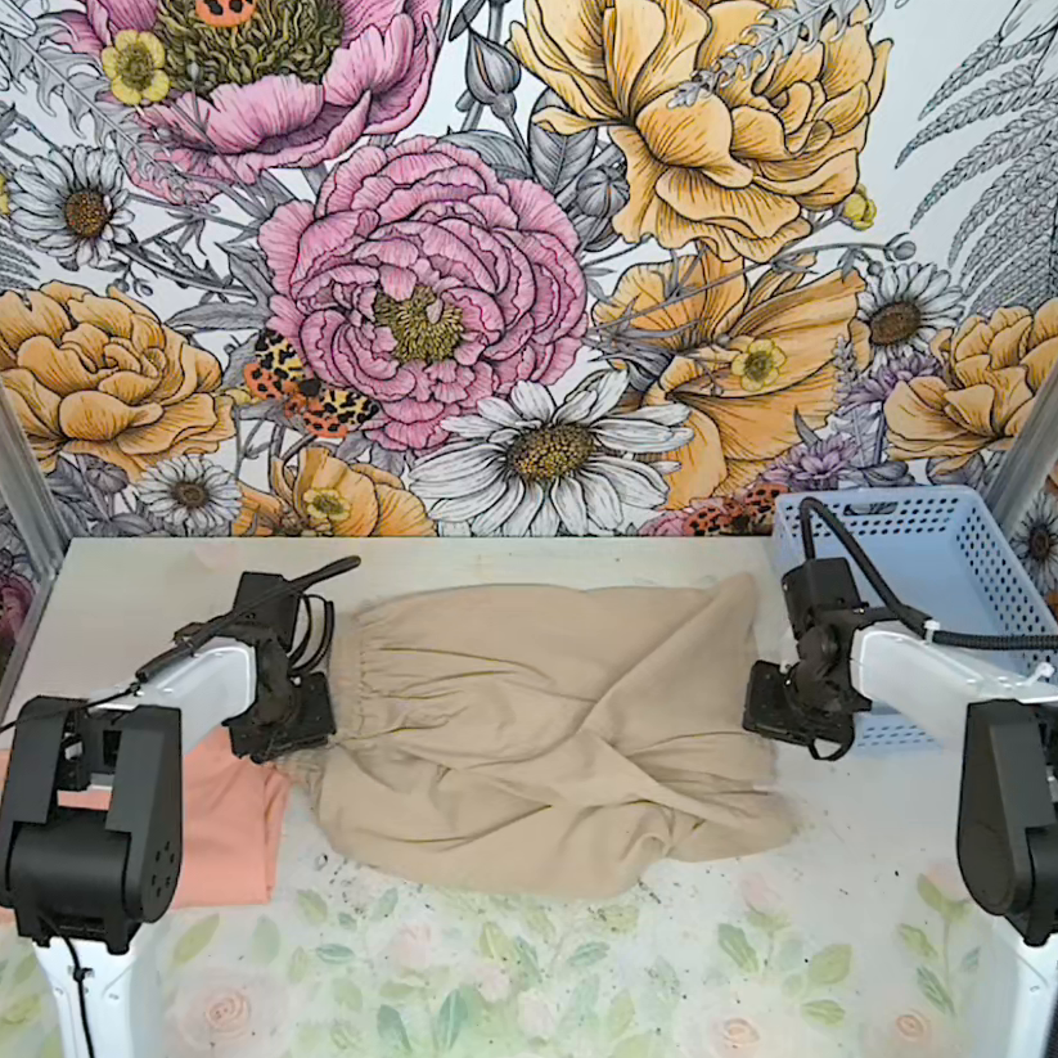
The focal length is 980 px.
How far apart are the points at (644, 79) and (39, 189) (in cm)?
57.3
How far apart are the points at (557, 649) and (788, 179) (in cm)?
52.5
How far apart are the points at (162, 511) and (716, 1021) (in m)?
0.88
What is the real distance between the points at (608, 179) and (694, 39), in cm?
13.4
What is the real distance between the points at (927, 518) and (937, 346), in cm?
23.1
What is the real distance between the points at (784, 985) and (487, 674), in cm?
42.3
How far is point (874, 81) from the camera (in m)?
0.86
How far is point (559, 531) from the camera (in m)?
1.27
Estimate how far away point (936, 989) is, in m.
0.88
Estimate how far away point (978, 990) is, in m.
0.64
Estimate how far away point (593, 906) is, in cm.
93.1
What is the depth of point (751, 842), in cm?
96.9
